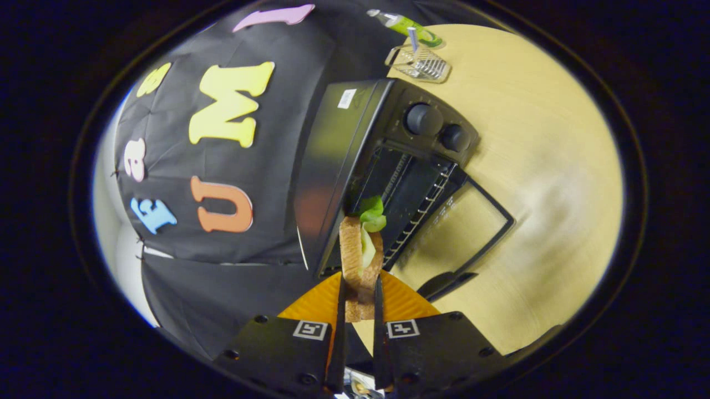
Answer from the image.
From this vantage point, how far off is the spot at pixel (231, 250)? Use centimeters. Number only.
72.8
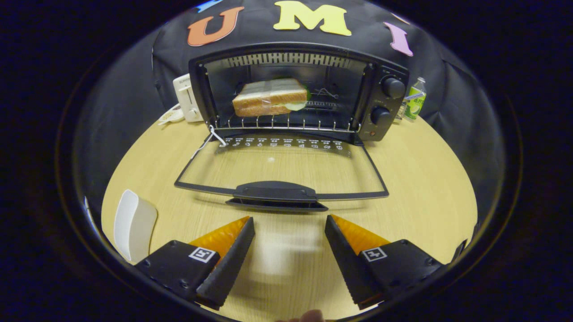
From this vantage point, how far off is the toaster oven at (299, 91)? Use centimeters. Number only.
18.5
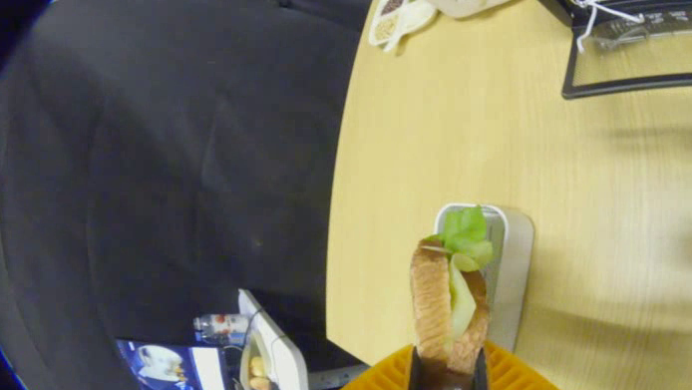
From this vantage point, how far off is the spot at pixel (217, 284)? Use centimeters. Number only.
94.7
